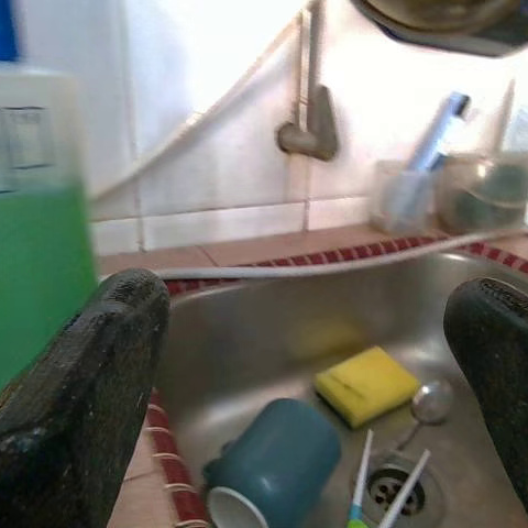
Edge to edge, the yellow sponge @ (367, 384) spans 65 mm.
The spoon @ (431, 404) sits 474 mm from the camera.
